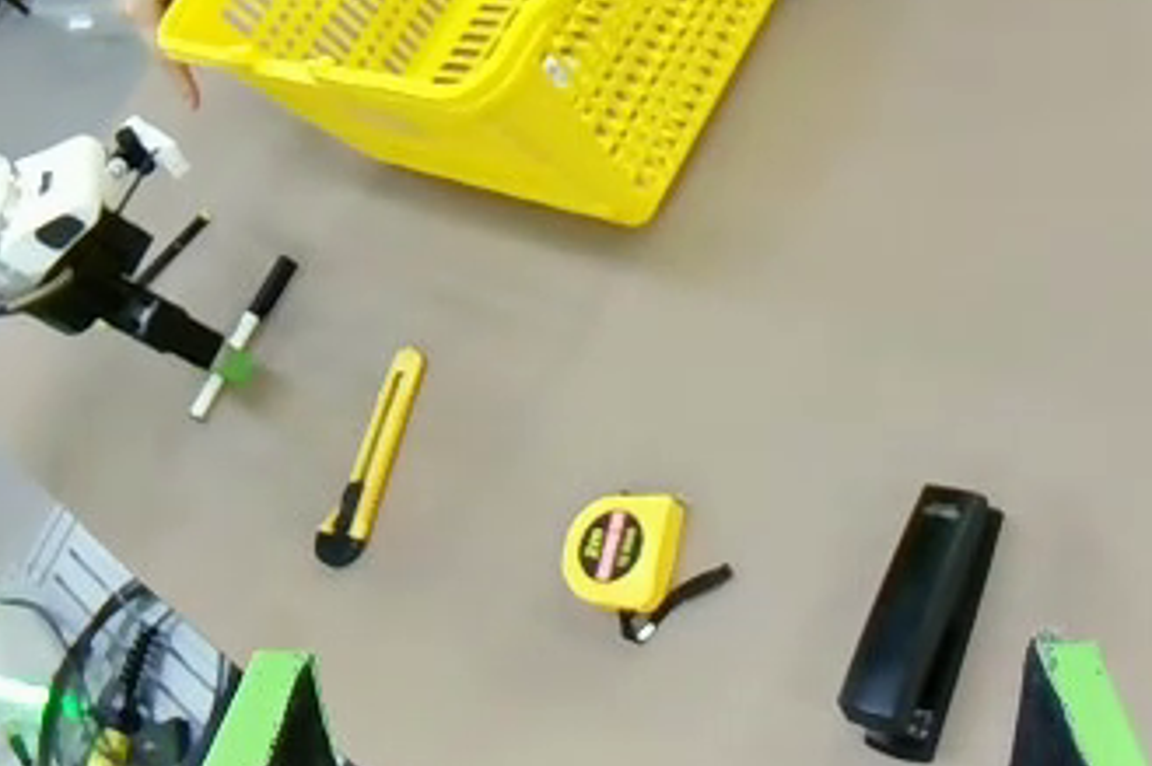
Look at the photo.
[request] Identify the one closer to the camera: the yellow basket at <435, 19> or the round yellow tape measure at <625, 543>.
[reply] The round yellow tape measure is nearer.
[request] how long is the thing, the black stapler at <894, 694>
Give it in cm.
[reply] Around 11.7 centimetres long.
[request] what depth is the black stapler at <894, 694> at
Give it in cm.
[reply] It's about 50.0 centimetres away.
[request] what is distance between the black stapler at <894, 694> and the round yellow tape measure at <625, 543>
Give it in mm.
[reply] Around 182 millimetres.
